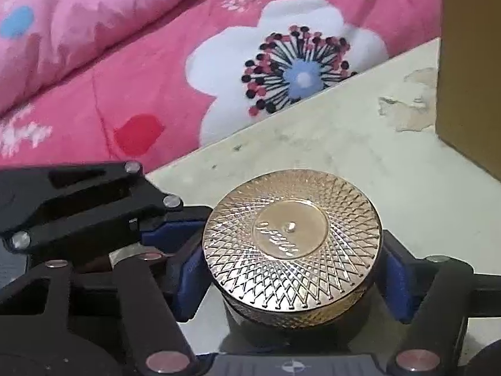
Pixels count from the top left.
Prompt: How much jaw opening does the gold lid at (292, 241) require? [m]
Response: Roughly 0.046 m.

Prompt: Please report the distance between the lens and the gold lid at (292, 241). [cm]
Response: Roughly 11.0 cm.

